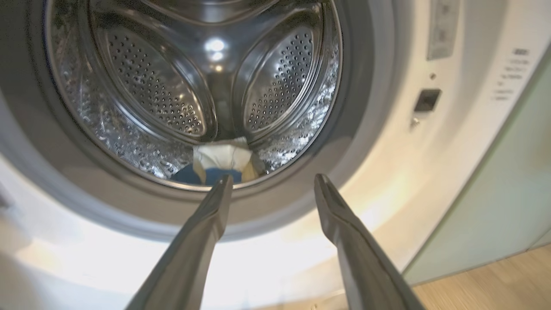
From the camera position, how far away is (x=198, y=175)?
375mm

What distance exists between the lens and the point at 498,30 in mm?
150

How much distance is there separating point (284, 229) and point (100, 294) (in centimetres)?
24.2

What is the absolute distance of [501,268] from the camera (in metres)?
0.54

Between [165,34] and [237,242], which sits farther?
[165,34]

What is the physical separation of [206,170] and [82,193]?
20.0 centimetres

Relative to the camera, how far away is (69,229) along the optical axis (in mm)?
208

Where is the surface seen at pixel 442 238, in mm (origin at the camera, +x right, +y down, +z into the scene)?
(266, 139, 322)

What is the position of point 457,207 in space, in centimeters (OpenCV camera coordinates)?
(25.3, 7.9, 27.9)

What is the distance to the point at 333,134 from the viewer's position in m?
0.24

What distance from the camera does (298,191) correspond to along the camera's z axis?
251 mm

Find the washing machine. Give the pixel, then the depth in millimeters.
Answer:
[387,181], 245 millimeters

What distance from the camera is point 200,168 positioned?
384mm

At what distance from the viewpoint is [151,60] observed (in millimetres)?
452

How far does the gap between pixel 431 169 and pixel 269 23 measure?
39.6cm

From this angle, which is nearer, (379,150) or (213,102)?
(379,150)

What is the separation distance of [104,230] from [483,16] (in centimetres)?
39.7

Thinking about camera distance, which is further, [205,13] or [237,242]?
[205,13]
